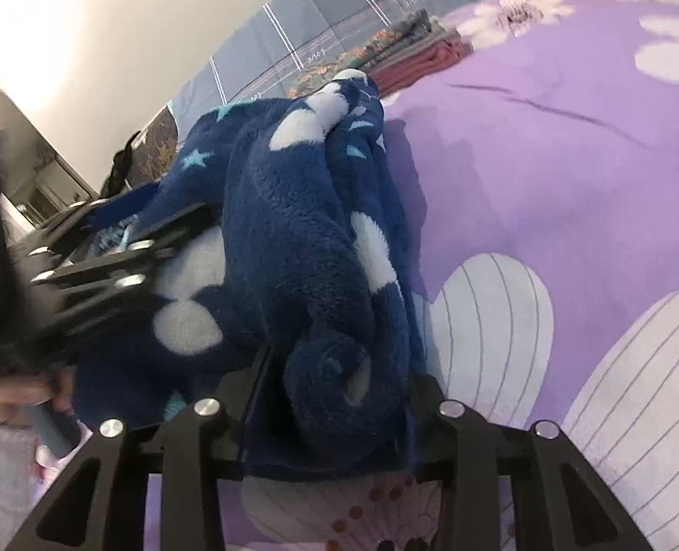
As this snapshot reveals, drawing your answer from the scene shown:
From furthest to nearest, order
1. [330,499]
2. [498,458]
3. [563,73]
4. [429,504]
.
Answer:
[563,73] → [330,499] → [429,504] → [498,458]

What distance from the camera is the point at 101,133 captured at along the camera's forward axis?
4.532ft

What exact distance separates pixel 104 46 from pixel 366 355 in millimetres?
1910

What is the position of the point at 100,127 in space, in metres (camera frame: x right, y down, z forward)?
(-1.359, -0.834, 1.358)

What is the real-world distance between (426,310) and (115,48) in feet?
6.05

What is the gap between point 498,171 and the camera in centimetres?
14.6

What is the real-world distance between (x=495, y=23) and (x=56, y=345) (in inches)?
27.12

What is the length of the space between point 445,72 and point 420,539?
1.171 ft

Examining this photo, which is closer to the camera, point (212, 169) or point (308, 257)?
point (308, 257)

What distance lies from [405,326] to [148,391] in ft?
0.37

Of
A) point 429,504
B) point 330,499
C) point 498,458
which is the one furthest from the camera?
point 330,499

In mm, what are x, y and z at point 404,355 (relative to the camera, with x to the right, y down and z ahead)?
(20, 25, 98)

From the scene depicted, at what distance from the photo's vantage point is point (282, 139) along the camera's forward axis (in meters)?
0.12

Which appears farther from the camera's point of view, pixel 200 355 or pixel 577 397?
pixel 200 355

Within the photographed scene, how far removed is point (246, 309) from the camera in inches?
4.53

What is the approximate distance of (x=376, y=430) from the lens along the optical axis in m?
0.09

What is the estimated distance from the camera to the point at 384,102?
31.5 cm

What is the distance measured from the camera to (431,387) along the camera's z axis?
0.09 meters

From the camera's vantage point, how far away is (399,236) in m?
0.15

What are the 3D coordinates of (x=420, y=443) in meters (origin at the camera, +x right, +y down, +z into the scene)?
(0.020, 0.041, 0.071)

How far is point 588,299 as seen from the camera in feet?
0.29

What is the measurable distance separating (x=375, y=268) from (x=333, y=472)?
7.9 cm
